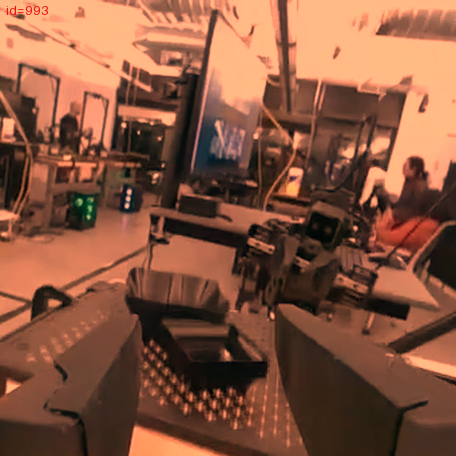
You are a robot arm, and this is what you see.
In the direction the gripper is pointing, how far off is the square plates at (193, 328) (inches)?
7.5 inches ahead.
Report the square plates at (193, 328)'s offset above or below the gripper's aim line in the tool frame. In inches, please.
Estimate: 4.6 inches down.
